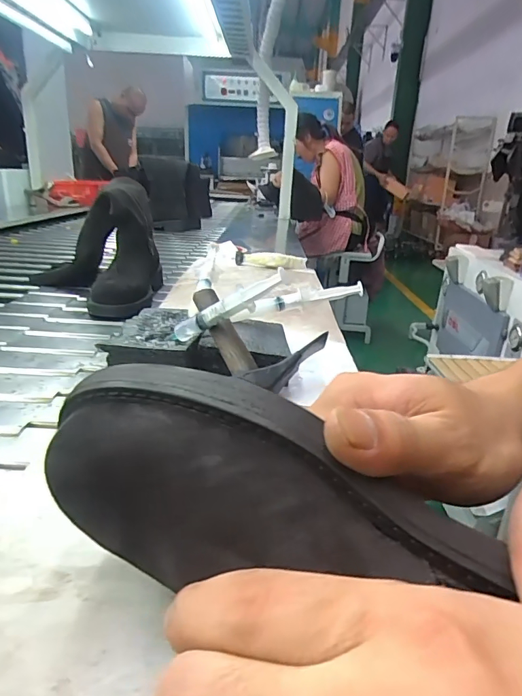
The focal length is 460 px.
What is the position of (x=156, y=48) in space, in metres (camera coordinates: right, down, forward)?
(-0.490, -1.406, 2.144)

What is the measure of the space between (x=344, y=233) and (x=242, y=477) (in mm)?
2469

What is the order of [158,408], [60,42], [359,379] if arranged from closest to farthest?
[158,408] < [359,379] < [60,42]

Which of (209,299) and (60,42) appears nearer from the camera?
(209,299)

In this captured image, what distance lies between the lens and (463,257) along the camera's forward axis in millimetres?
1793

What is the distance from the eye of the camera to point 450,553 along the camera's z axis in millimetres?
149

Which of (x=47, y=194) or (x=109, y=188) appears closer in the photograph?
(x=109, y=188)

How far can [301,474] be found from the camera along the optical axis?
159 millimetres

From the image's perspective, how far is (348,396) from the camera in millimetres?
203

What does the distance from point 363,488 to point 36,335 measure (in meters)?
0.624

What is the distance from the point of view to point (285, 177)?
6.804 ft

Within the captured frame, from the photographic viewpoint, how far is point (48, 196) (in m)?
2.197

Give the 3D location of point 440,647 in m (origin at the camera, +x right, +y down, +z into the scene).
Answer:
(0.036, 0.060, 0.092)

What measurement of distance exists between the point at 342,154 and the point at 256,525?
2.562 metres

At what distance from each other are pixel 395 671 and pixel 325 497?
0.066 m

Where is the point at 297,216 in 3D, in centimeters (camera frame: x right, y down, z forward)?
(18.1, -65.5, 227.4)

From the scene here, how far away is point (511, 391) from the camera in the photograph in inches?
8.84

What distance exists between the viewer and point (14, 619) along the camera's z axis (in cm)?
19.7

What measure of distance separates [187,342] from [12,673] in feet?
0.919

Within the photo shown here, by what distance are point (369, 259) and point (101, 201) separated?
1953mm

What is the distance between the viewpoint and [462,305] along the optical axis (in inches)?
69.95

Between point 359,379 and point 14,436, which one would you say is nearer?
point 359,379

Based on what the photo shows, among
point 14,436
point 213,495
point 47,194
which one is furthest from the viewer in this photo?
point 47,194
